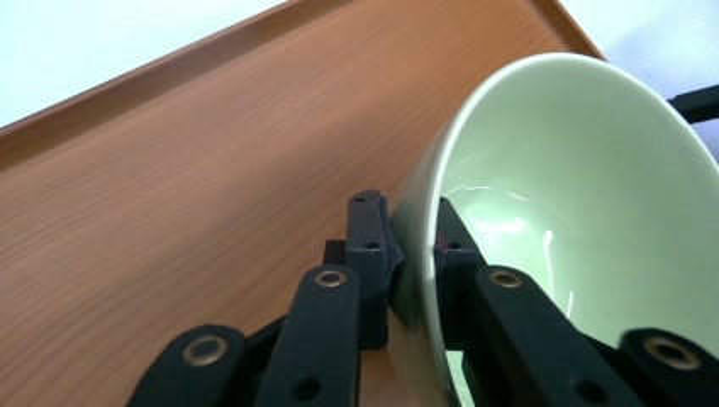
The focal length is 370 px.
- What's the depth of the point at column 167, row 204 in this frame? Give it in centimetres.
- 14.1 centimetres.
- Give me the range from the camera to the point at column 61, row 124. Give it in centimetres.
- 13.1 centimetres.
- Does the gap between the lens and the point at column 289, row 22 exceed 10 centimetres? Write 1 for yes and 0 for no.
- 1
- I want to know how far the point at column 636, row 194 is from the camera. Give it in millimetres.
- 120 millimetres.
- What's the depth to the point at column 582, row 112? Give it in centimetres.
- 11.2 centimetres.
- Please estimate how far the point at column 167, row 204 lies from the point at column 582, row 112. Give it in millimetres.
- 148 millimetres.
